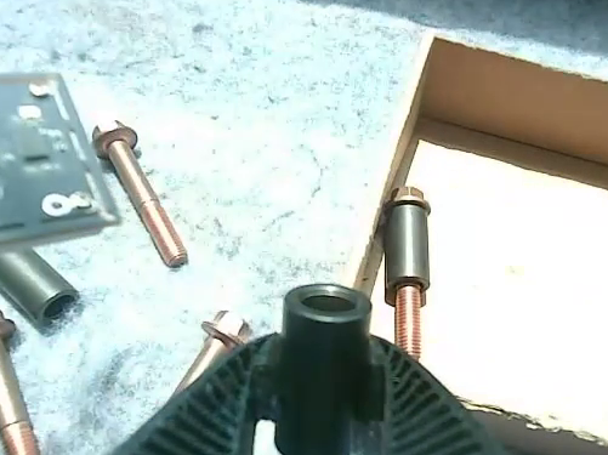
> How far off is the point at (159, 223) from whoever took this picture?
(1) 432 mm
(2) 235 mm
2
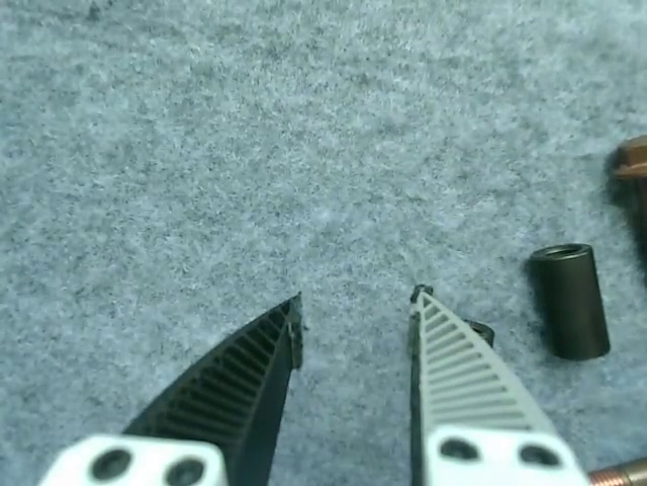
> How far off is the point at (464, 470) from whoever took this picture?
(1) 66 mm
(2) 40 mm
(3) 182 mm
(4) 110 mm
1
